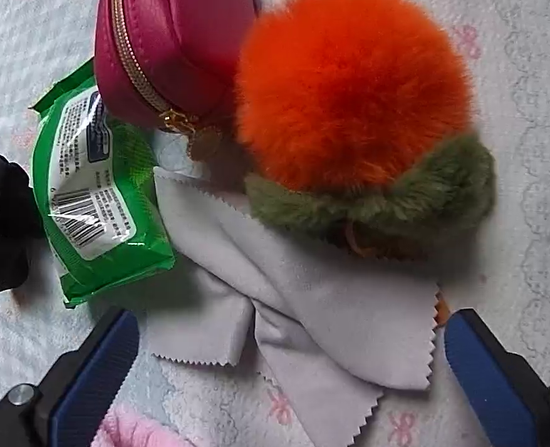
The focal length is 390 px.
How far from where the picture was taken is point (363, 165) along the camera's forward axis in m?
0.09

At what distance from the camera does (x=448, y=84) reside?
0.08 m

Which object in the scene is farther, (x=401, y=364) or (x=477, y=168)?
(x=401, y=364)

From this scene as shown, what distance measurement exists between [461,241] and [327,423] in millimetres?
83

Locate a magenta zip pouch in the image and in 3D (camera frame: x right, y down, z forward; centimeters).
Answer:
[172,17], at (-3.1, -6.1, 10.1)

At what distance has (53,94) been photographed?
0.16m

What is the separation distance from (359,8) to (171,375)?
0.16m

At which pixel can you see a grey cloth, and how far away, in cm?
(288, 310), 13.1 cm

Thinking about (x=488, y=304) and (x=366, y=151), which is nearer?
(x=366, y=151)

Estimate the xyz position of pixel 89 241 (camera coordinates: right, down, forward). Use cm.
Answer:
(-7.3, 0.8, 13.9)

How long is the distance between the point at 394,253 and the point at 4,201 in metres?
0.18

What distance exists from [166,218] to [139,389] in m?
0.09

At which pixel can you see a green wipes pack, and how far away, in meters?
(93, 179), 0.147 meters

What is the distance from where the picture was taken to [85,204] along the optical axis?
0.467 ft

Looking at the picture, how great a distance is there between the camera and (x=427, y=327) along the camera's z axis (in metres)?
0.12

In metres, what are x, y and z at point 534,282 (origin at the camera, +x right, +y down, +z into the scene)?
(0.092, 0.022, 0.114)

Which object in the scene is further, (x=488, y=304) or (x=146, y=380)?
(x=146, y=380)

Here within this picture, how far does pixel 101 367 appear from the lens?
3.44 inches

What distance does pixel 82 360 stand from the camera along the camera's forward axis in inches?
3.27

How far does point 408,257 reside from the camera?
126mm
